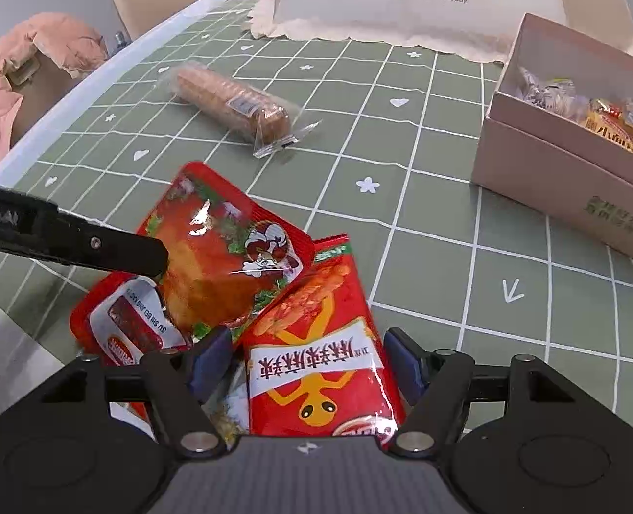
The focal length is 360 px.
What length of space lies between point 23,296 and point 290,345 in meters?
0.218

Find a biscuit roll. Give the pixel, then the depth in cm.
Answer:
(230, 104), 25.1 cm

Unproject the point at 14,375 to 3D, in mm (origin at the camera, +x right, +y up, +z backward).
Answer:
(-198, -80, -170)

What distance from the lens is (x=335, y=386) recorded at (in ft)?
0.408

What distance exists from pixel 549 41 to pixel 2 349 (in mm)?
519

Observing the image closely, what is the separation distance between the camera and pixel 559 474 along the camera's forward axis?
40 mm

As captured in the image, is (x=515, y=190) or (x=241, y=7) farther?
(x=241, y=7)

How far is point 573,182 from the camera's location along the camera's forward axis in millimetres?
166

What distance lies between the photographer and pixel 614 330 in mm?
148

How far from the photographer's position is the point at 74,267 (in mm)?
216

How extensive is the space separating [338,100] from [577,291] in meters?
0.228

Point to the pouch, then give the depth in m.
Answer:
[225, 251], 0.171 m

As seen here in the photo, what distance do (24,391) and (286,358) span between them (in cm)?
18.0

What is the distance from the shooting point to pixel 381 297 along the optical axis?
181 millimetres

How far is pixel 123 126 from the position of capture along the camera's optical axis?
0.313m

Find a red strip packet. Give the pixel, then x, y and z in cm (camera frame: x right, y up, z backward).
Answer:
[317, 334], at (0.1, -3.0, -13.9)

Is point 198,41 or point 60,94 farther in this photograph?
point 60,94

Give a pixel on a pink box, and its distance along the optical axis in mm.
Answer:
(572, 176), 164 mm

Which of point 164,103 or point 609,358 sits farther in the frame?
point 164,103

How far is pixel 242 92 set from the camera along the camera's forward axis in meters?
0.252

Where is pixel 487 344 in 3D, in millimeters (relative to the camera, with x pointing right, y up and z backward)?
(82, -42, -159)
